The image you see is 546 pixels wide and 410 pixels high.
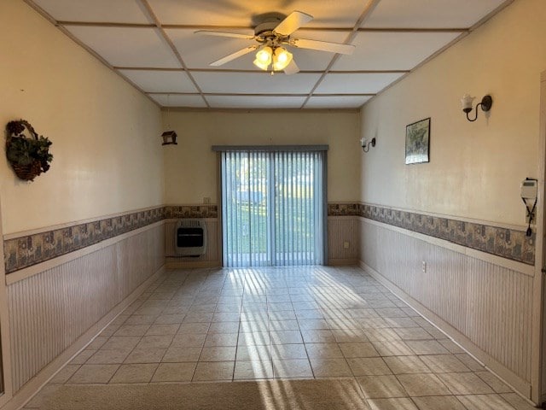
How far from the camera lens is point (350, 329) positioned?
11.1 feet

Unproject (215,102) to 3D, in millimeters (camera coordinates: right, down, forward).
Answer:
(-886, -1582, 5223)

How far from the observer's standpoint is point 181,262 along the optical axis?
19.1ft

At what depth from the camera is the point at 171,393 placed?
7.80 feet

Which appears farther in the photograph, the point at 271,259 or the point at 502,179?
the point at 271,259

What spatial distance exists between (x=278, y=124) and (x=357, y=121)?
1.37 m

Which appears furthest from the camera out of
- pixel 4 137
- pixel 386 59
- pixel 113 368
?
pixel 386 59

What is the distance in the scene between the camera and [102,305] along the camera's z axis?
3465 mm

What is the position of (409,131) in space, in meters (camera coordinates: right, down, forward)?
(1.61, -0.86, 4.00)

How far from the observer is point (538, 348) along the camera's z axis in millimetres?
2205

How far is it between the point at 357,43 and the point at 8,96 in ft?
9.18

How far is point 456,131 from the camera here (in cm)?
311

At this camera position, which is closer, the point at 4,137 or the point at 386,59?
the point at 4,137

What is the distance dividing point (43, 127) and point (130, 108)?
1.92 metres

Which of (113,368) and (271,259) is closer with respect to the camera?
(113,368)

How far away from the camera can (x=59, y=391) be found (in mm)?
2414

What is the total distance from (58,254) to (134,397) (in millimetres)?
1250

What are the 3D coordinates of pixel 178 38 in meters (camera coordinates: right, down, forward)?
(-0.83, -1.46, 2.99)

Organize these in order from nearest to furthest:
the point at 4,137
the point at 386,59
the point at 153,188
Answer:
the point at 4,137
the point at 386,59
the point at 153,188

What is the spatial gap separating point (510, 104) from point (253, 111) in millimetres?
3999

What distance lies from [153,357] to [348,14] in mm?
3193

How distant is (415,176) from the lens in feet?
12.8

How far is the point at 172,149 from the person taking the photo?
577 cm
